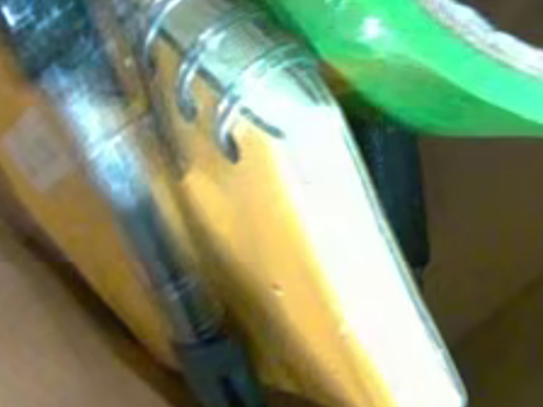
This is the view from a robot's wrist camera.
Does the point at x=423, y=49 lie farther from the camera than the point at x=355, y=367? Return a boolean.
false
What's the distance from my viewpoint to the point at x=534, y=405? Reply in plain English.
Close to 0.150 m.
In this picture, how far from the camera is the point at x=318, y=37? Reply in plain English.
About 0.099 m from the camera.
